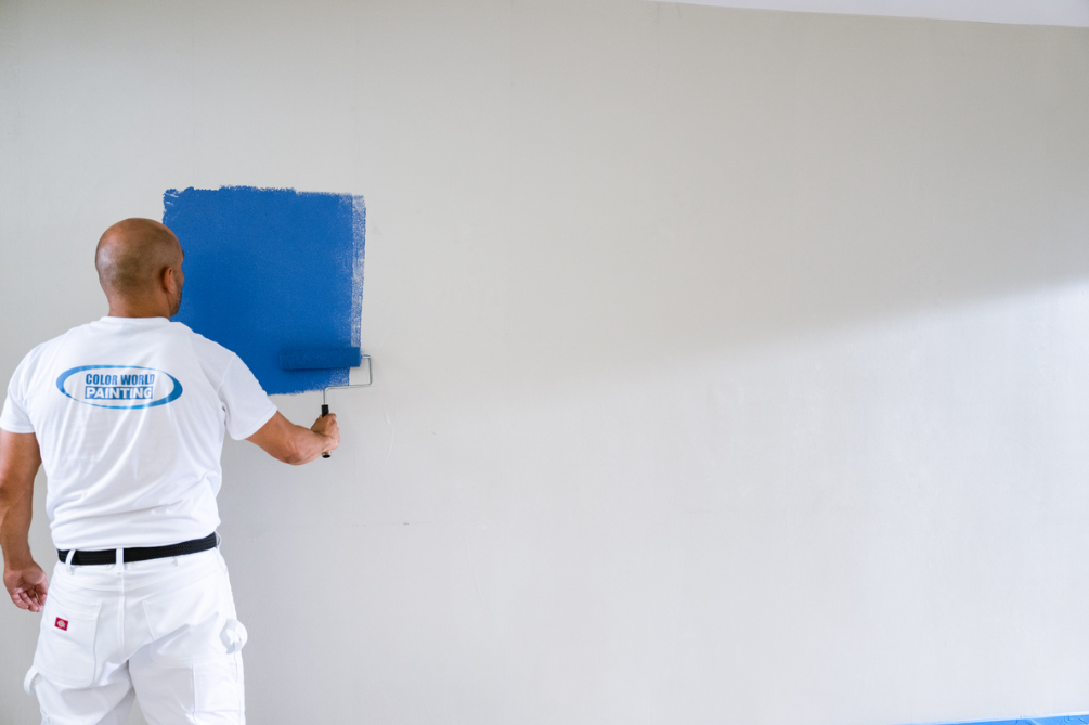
What distance is the pant pocket seen at x=67, y=641 from the camera at? (in m)
1.58 m.
What distance is the paint roller seen at x=325, y=364 from the camera at? (in m)
1.97 m.
What distance is the black leather belt seen at x=141, y=552 from the camera at? (in m)
1.59 m.
What distance is the surface at x=1044, y=82 from the camera at? (in m)
2.26 m.
What distance is the surface at x=20, y=49 from the camera at? (in m)
1.94 m.
